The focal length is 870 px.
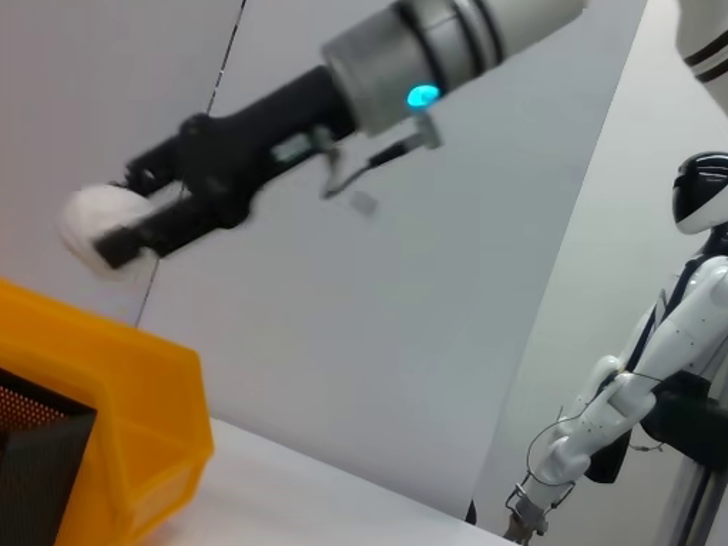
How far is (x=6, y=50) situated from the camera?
78.2 cm

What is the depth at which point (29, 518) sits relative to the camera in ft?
1.44

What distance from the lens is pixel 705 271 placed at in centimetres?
198.9

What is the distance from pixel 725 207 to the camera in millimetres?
2106

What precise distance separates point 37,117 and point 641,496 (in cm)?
228.0

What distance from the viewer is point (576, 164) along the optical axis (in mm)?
896

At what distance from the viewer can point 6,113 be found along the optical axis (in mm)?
793

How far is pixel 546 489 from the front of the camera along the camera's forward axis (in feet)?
7.07

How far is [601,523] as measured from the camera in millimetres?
2629

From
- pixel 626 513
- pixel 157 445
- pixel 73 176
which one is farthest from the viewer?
pixel 626 513

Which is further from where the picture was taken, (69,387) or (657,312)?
(657,312)

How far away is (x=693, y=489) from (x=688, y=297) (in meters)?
0.52

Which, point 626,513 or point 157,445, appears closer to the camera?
point 157,445

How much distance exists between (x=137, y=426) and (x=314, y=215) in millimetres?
364

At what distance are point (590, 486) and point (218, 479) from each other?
2089 millimetres

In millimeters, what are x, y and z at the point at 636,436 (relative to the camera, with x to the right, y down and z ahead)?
(820, 494, 2611)

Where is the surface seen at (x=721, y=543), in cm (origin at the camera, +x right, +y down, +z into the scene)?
(85.4, 64.7, 207.4)

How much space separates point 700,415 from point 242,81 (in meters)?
1.58

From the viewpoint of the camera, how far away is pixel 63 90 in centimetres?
78.8

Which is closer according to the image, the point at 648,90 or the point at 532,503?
the point at 532,503

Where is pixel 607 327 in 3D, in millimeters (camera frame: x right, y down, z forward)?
(746, 166, 2645)

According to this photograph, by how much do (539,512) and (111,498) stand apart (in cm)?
184.6

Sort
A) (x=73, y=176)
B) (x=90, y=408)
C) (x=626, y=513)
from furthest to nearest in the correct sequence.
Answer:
(x=626, y=513), (x=73, y=176), (x=90, y=408)
